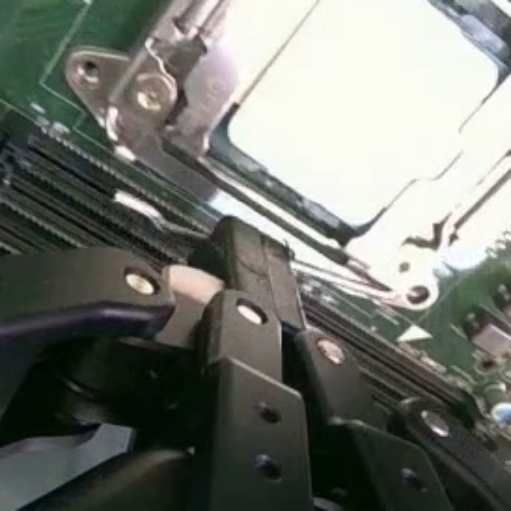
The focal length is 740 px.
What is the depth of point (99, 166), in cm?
16.5
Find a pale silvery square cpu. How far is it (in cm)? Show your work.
Position in the image: (375, 94)
Endpoints: (299, 193), (437, 10)
Size in the image = sqrt((437 - 299)^2 + (193 - 10)^2) = 229 px
Real size ≈ 4.5 cm
Depth = focal length * real size / size in the image = 740 * 4.5 / 229 = 14.5 cm
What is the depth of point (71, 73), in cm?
15.3
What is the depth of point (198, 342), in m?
0.115
